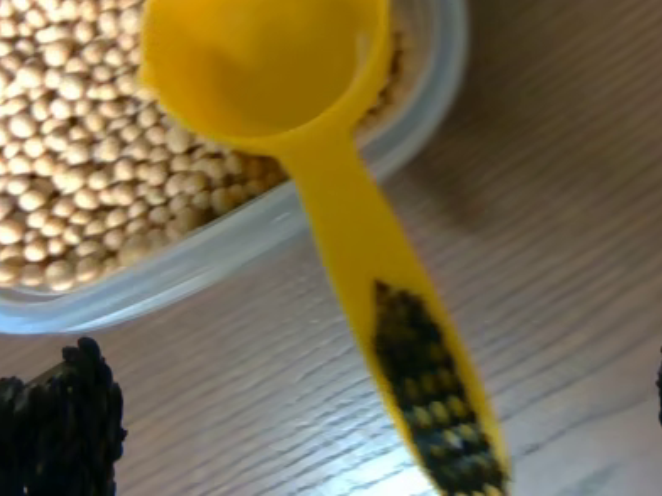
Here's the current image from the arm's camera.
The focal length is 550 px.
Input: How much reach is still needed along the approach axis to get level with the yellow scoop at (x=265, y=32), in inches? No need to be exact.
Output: 4
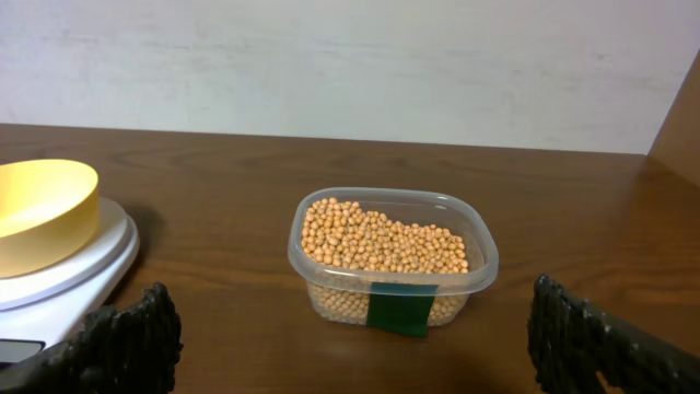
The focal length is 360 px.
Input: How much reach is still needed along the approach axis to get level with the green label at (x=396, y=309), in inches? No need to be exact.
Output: 5
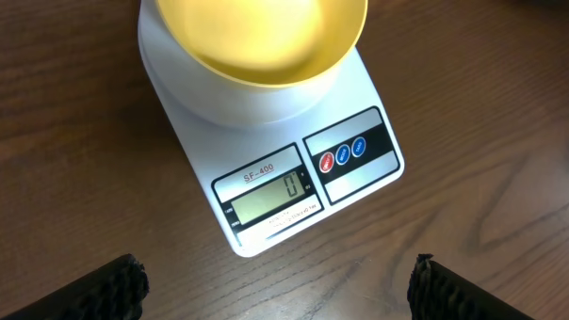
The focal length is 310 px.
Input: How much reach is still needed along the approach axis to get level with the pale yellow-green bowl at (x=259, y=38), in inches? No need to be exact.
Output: 6
